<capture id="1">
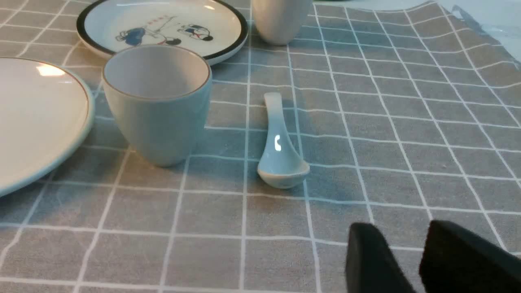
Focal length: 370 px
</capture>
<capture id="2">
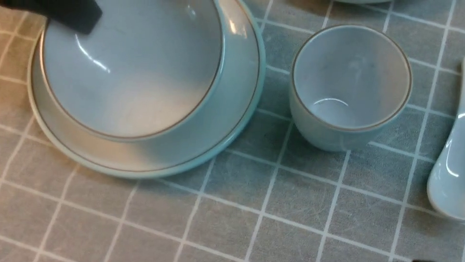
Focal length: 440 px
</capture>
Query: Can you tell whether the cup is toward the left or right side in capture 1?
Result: Left.
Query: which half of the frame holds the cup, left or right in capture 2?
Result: Right.
